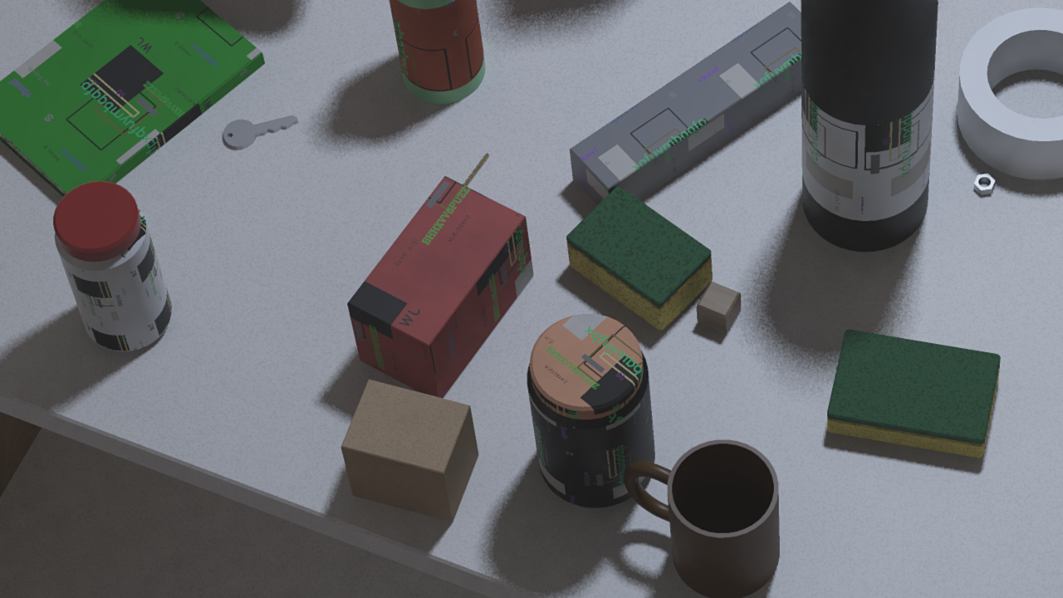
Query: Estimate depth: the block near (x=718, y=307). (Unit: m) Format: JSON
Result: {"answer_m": 2.30}
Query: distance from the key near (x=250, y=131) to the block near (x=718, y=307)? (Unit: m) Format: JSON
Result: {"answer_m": 0.38}
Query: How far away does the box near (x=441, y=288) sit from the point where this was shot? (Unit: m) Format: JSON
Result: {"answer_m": 2.26}
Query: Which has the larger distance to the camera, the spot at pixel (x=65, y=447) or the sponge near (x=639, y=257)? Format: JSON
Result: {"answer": "spot at pixel (x=65, y=447)"}
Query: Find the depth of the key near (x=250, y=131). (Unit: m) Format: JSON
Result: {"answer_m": 2.43}
